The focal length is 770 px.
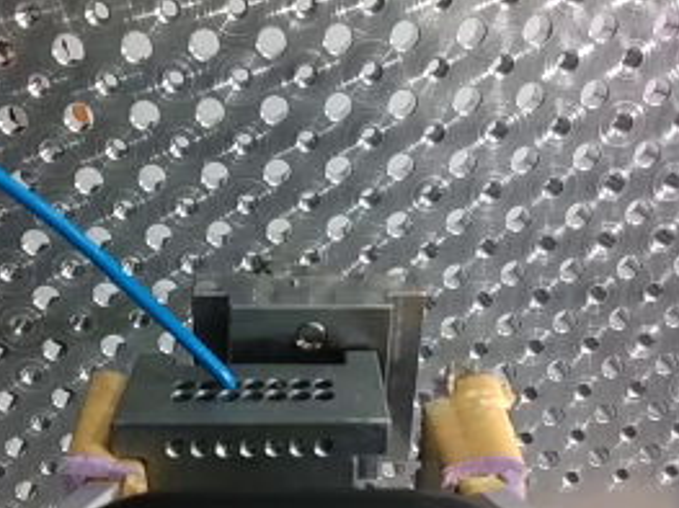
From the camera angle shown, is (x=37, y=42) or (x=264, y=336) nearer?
(x=264, y=336)

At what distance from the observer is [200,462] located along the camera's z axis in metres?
0.135

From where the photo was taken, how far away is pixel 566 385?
30.5cm

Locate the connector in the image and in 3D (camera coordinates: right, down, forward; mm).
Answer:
[254,408], at (-15, 27, 136)

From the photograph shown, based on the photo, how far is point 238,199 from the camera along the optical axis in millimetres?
262

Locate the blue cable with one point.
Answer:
(3,176)

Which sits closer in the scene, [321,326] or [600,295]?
[321,326]

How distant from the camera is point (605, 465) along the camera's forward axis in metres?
0.320

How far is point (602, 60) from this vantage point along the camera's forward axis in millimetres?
260

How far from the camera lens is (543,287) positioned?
28.7 cm

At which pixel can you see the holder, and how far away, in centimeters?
[305,323], 15.6 centimeters

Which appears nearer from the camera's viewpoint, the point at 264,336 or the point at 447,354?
the point at 264,336

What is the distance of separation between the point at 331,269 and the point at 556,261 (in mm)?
80

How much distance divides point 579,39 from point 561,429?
5.86 inches

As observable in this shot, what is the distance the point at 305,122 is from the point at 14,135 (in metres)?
0.094

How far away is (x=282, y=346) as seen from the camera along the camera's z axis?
0.517ft

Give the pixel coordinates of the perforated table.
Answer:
[577, 150]

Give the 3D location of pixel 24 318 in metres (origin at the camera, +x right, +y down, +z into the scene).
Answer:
(-0.110, 0.022, 0.264)

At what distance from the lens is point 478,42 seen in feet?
0.827

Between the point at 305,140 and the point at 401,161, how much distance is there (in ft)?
0.108

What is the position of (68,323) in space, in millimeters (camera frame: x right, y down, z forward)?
(-96, 25, 269)
